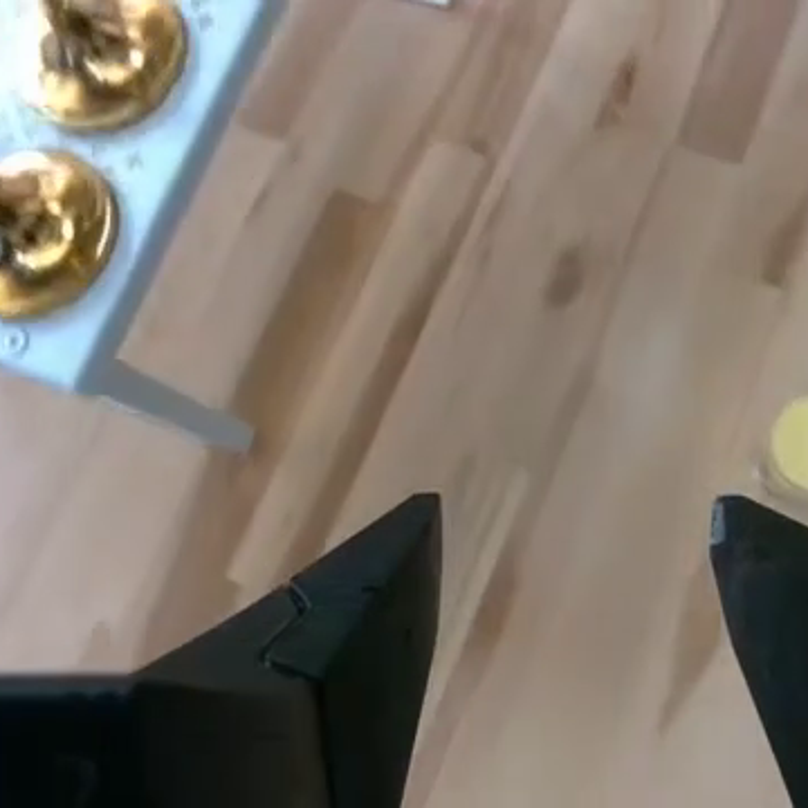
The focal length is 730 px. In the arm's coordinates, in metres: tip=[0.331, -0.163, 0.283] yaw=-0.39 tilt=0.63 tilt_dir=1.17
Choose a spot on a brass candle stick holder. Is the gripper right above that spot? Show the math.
Brass candle stick holder: at (113, 41)
Spot straight below the gripper: (527, 598)
Error right in the picture ~ -0.160 m
Error up in the picture ~ 0.197 m
Picture right, in the arm's axes = (cos(yaw), sin(yaw)) = (cos(-0.39), sin(-0.39)) = (0.925, -0.380)
Picture up, in the arm's axes = (-sin(yaw), cos(yaw)) = (0.380, 0.925)
Move = error right * picture right + error up * picture up = -0.160 * (0.925, -0.380) + 0.197 * (0.380, 0.925) = (-0.073, 0.243) m
Target = tip + move = (0.331, -0.163) + (-0.073, 0.243) = (0.258, 0.080) m
Length of the move = sqrt((-0.073)**2 + 0.243**2) = 0.254 m
Lined up (within 0.02 m)? 0.254 >= 0.02, so no
